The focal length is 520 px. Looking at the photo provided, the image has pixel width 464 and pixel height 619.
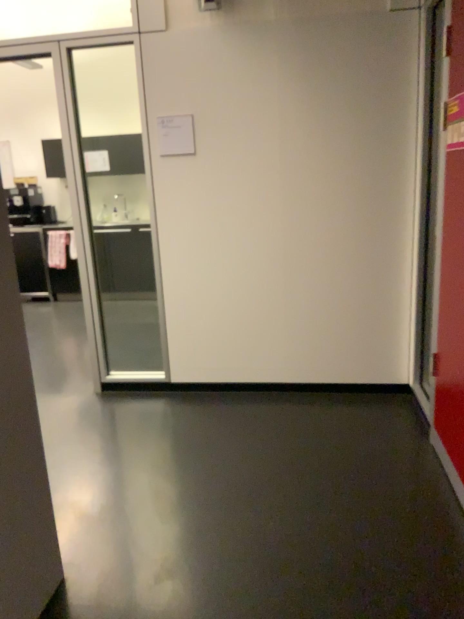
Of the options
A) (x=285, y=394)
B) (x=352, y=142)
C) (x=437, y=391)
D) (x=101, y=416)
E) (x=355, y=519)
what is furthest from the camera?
(x=285, y=394)

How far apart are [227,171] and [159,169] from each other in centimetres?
40

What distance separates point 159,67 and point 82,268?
127 cm

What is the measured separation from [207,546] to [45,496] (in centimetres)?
63

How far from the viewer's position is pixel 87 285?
329 cm

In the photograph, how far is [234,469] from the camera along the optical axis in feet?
8.07

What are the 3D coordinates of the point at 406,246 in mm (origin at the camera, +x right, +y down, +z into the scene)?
(1000, -320, 2971)

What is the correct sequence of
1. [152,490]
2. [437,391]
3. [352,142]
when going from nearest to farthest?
[152,490], [437,391], [352,142]

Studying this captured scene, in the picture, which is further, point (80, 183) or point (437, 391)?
point (80, 183)

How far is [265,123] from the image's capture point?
9.57 feet

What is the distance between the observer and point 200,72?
9.50 feet

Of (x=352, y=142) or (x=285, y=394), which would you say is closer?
(x=352, y=142)

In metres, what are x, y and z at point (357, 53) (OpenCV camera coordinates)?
(0.67, -1.33, 2.76)

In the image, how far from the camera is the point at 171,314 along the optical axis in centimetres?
326

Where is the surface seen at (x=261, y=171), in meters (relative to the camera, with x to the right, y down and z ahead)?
(0.17, -0.75, 2.98)

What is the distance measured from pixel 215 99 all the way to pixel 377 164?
98cm

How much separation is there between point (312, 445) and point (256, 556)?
2.83ft

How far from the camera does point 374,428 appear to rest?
2.82 metres

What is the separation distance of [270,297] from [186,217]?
0.70m

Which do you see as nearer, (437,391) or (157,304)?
(437,391)

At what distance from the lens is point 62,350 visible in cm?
448

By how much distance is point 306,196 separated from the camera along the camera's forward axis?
298 centimetres

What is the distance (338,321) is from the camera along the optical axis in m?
3.14
